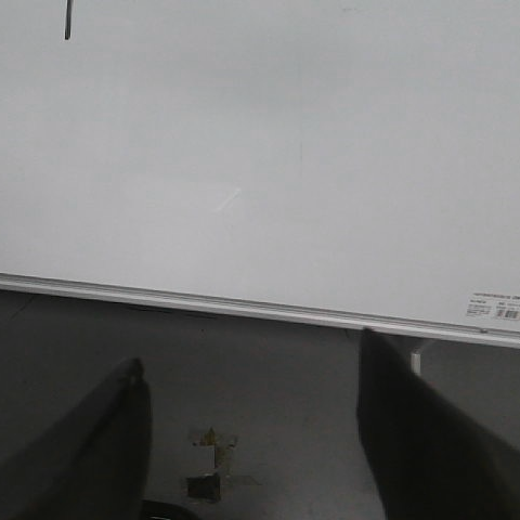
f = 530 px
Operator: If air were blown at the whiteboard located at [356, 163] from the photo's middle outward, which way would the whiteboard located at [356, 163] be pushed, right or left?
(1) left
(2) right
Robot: 2
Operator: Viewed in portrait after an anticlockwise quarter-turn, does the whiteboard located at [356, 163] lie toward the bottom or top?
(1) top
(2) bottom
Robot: 1
